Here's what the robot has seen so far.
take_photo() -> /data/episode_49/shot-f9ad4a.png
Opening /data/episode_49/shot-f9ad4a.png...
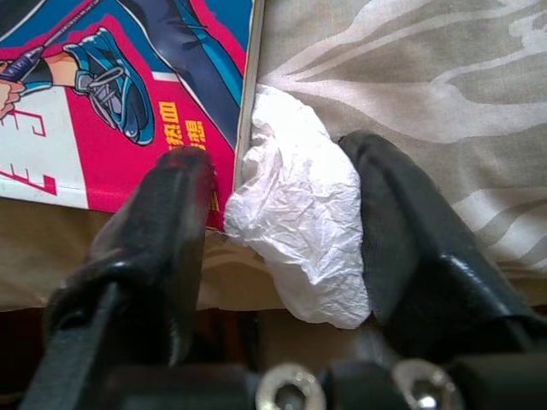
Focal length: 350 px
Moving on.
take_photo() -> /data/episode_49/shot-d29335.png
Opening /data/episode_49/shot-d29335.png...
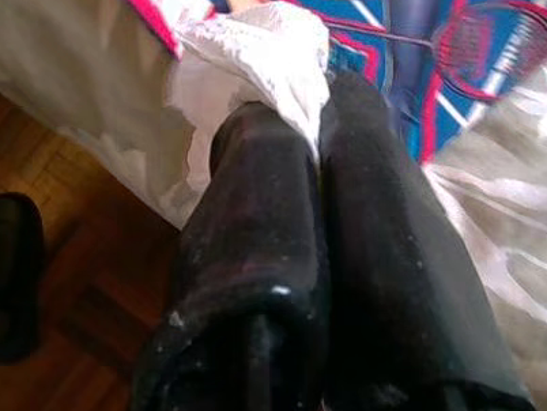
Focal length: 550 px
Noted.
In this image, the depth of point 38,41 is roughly 25.0 centimetres.
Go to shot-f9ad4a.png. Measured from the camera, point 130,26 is 10.8 centimetres away.
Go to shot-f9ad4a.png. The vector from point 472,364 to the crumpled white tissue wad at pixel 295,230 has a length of 4.5 centimetres.
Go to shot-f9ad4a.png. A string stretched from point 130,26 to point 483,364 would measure 12.5 centimetres.
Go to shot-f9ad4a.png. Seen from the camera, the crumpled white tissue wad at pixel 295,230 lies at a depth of 8.5 centimetres.
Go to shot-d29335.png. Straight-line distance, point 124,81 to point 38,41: 4.5 centimetres.
